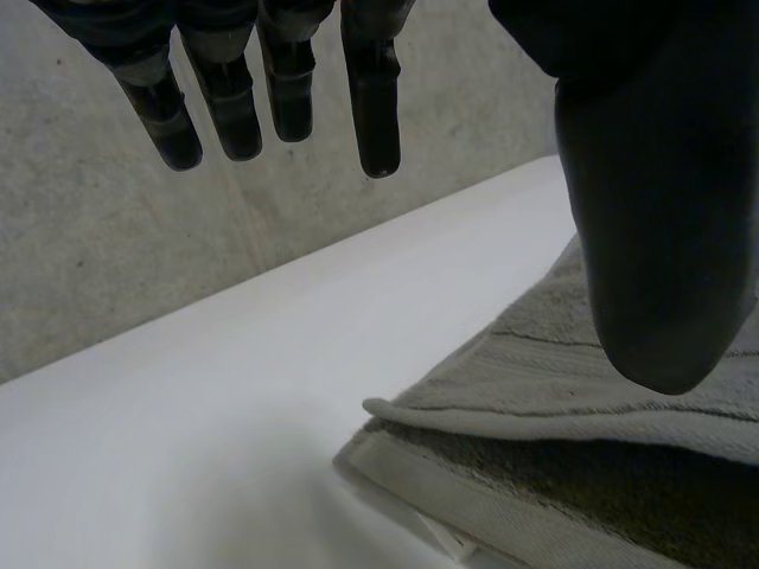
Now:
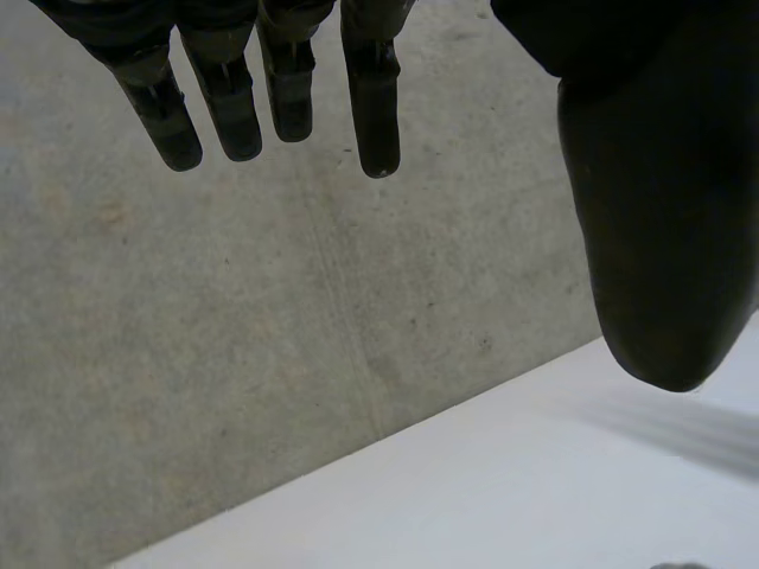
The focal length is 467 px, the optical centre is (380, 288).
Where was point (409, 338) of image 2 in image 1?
[287, 170]
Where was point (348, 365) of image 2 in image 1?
[220, 195]
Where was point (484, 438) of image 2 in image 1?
[361, 257]
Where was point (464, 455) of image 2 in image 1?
[340, 271]
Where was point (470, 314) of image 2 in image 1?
[351, 149]
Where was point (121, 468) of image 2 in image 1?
out of view
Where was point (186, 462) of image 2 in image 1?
[38, 295]
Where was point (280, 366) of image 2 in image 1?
[141, 192]
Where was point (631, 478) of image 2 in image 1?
[488, 260]
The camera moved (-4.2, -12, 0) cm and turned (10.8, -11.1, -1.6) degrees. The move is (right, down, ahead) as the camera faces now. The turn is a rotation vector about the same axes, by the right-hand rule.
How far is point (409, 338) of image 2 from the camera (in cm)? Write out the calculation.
In image 1: (287, 170)
Lens distortion: small
Corrected for the turn = (287, 170) rotated by (-10.8, 11.1, 1.6) degrees = (382, 261)
Parallax in y = 261 - 338 = -77 px
Pixels from centre = 261 - 288 = -27 px
Depth = (focal length * move down - pixels from centre * move ahead) / parallax = (467 * (-12) - (-27) * 0) / (-77) = (-5604 - 0) / (-77) = -5604 / (-77) = 72.8 cm
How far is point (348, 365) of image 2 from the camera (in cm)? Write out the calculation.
In image 1: (220, 195)
Lens distortion: small
Corrected for the turn = (220, 195) rotated by (-10.8, 11.1, 1.6) degrees = (319, 284)
Parallax in y = 284 - 365 = -81 px
Pixels from centre = 284 - 288 = -4 px
Depth = (focal length * move down - pixels from centre * move ahead) / parallax = (467 * (-12) - (-4) * 0) / (-81) = (-5604 - 0) / (-81) = -5604 / (-81) = 69.2 cm
